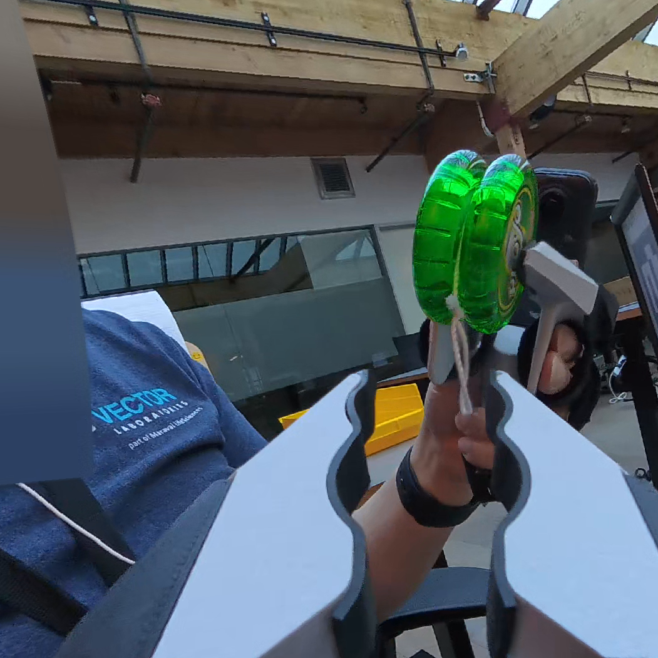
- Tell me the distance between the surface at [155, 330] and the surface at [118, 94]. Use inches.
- around 183.8 in
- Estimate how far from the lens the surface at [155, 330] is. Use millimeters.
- around 445 mm
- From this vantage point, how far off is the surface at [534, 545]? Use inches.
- around 2.7 in
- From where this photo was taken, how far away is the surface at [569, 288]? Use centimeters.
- around 18.0 cm
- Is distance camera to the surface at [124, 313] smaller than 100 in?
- yes
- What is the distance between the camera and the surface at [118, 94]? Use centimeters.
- around 459.9 cm
